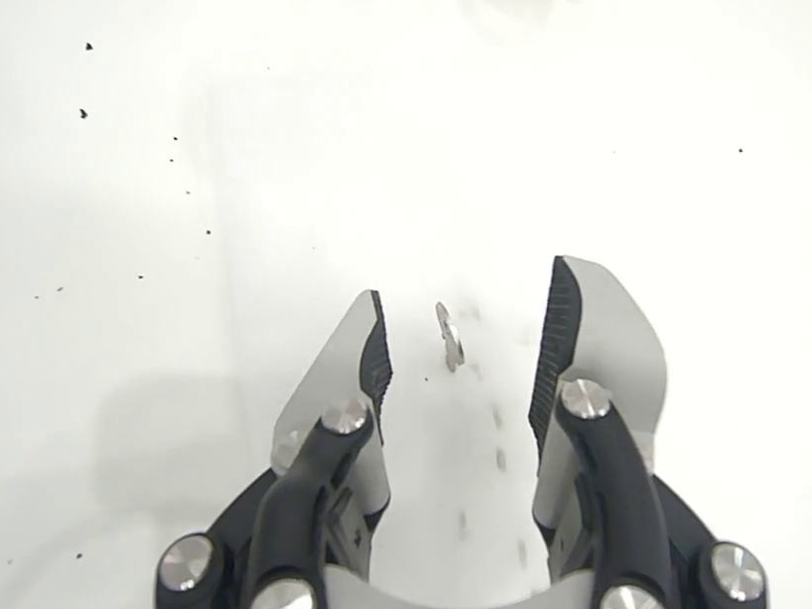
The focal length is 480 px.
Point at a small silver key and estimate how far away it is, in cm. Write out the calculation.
Position in the image: (452, 335)
Edges: (443, 303), (457, 368)
Span in pixels = sqrt((457 - 443)^2 + (368 - 303)^2) = 66 px
Real span: about 2.3 cm
Distance from the camera = focal length * real span / span in pixels = 480 * 2.3 / 66 = 16.7 cm
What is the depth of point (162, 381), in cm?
14.2
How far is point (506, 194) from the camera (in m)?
0.180
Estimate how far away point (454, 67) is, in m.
0.188
